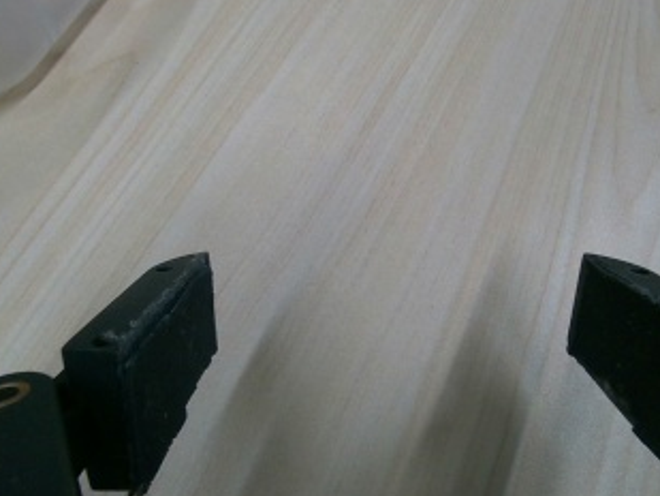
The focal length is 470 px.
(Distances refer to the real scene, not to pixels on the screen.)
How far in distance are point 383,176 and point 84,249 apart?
88 millimetres

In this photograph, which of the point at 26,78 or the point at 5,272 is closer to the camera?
the point at 5,272

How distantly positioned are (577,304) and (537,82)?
95 mm

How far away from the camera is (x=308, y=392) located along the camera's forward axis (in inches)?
4.56

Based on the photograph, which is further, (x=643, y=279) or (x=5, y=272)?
(x=5, y=272)

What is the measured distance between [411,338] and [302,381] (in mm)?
30

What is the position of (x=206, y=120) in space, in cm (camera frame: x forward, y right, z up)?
(15.0, -3.9, 4.1)

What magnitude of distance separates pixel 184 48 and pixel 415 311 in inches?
4.71

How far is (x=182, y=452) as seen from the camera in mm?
111

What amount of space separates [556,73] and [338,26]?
78mm

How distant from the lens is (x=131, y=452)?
0.065m

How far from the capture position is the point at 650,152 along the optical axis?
5.59 inches

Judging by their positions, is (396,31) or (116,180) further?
(396,31)

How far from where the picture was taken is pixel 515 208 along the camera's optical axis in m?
0.135

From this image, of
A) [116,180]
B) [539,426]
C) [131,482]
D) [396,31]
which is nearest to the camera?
[131,482]

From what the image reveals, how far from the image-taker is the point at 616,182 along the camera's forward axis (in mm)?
138

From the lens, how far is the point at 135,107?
0.502 feet

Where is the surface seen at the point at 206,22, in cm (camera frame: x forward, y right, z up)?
(16.8, -4.4, 8.1)

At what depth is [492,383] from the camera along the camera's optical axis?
115mm

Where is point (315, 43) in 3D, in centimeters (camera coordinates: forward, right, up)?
(16.3, -0.5, 7.1)

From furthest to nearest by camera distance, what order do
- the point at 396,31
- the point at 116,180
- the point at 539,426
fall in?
the point at 396,31, the point at 116,180, the point at 539,426

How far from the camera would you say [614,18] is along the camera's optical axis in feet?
0.543

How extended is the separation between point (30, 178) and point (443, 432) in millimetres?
138
